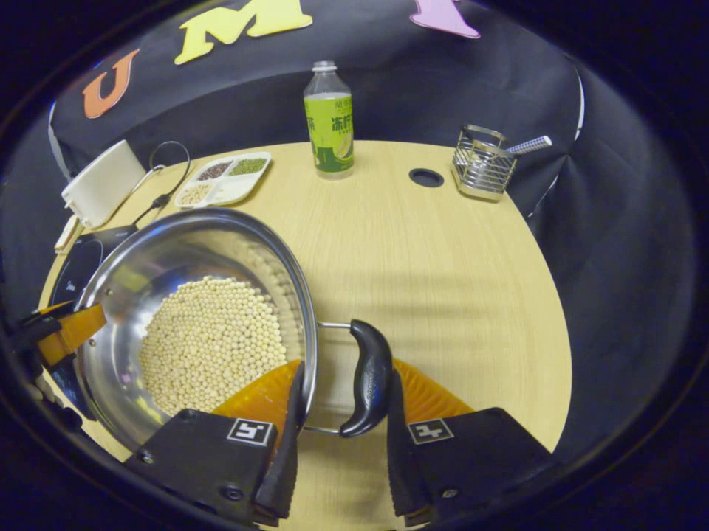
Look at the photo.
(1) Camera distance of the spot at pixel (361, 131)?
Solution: 50.0 cm
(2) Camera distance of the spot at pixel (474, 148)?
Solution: 24.6 cm
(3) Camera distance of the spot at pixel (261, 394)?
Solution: 8.9 cm
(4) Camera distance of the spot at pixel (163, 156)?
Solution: 42.6 cm
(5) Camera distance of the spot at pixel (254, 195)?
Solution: 32.5 cm
